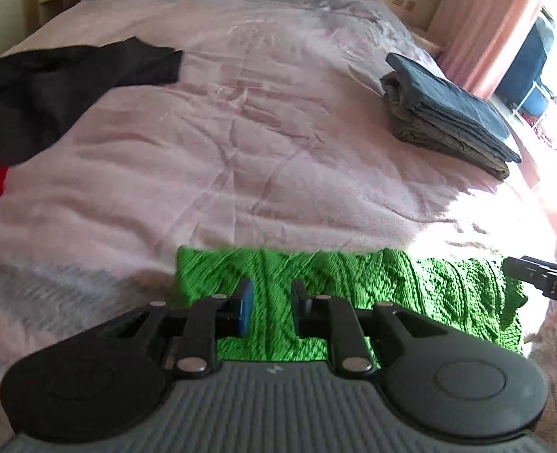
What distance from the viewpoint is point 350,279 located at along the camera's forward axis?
9.05 inches

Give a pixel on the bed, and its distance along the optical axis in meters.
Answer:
(242,146), 0.342 meters

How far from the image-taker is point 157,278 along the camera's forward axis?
214 millimetres

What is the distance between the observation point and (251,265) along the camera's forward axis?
9.04 inches

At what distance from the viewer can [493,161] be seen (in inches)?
17.56

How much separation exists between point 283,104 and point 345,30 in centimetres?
59.7

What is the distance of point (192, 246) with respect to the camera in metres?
0.24

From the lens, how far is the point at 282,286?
22.3 centimetres

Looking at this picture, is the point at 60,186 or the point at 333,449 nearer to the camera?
the point at 333,449

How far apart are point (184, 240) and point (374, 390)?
22.1cm

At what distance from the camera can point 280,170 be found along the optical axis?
1.089ft

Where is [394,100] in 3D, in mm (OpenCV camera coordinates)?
(235, -250, 488)

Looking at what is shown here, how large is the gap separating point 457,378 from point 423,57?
3.685 ft

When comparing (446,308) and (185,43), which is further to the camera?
(185,43)

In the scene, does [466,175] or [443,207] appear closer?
[443,207]

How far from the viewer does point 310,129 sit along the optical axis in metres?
0.40

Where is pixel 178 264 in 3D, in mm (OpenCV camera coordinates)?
(-80, 31, 214)

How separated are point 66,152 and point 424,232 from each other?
47.2cm

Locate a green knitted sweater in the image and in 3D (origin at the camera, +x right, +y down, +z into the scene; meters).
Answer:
(355,277), at (0.066, 0.044, 0.232)
